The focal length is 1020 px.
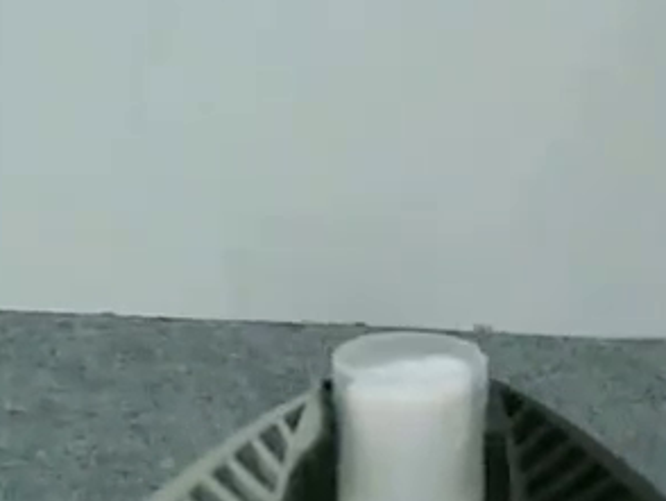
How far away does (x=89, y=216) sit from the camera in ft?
1.88

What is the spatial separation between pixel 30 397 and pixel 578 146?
1.018ft

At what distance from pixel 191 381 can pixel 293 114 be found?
0.15 meters

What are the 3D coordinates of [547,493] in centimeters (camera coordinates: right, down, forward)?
(2.3, 2.6, 10.7)

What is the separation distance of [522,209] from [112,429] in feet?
0.82

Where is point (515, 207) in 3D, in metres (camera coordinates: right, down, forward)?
(0.104, -0.025, 0.578)

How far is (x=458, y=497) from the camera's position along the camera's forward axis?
129 millimetres

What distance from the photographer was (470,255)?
0.60 meters

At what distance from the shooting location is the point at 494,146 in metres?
0.55

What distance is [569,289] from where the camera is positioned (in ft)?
2.01

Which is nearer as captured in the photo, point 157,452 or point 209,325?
point 157,452

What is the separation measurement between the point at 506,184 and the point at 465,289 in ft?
0.25

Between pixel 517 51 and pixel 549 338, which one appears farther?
pixel 549 338

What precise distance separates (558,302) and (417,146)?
146 mm

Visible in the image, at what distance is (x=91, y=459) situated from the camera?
1.597 feet

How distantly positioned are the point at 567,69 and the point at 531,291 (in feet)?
0.49

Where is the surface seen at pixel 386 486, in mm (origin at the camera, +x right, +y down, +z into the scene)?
(7, 29, 127)

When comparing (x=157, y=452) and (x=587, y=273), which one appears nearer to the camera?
(x=157, y=452)

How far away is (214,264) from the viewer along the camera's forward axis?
0.59 m

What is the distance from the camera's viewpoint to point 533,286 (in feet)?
2.01

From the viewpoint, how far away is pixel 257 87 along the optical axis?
1.745ft
